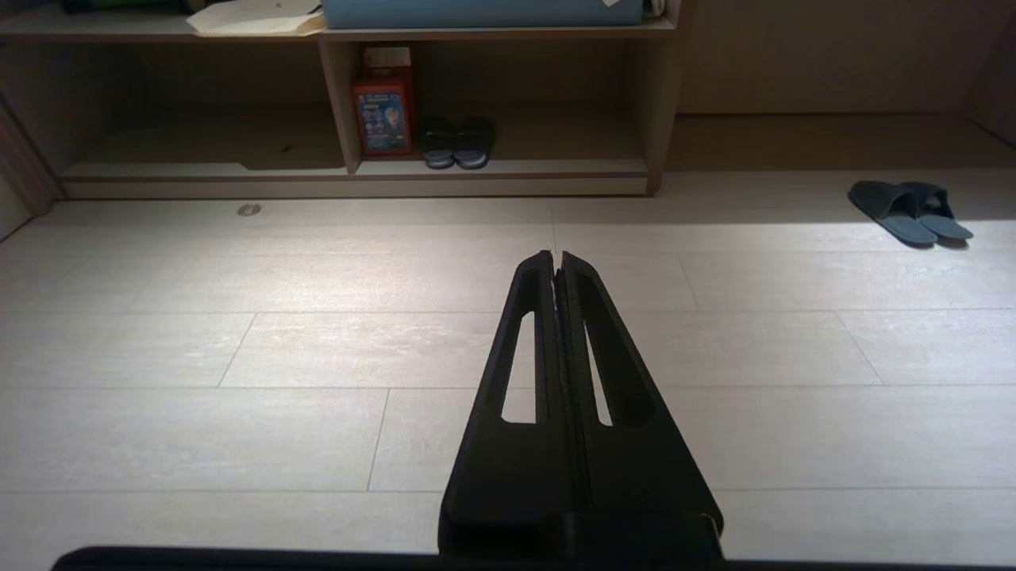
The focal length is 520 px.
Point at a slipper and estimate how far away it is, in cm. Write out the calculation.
Position in the image: (887, 201)
Edges: (862, 181), (937, 238)
Size in pixels = √((937 − 862)² + (238 − 181)²) = 94 px
Actual size ≈ 23.5 cm
Distance from the camera = focal length × actual size ÷ size in pixels = 520 × 23.5 ÷ 94 = 130.0 cm
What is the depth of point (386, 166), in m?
1.40
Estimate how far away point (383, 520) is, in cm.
75.1
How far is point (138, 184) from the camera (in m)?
1.38
